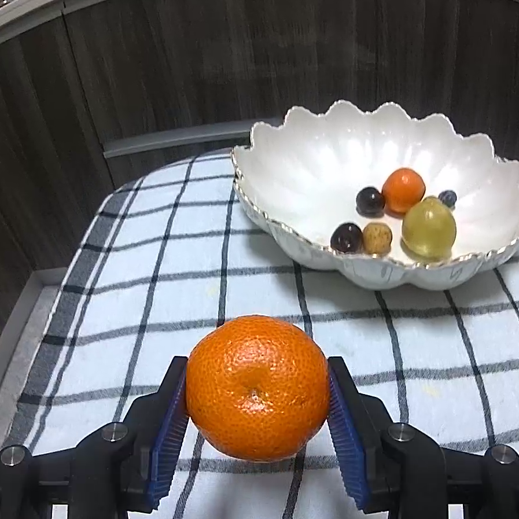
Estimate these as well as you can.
With axes x right, y down, z forward, give the vector in mm that goes from the camera to the mandarin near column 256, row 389.
(0, 30, 92)
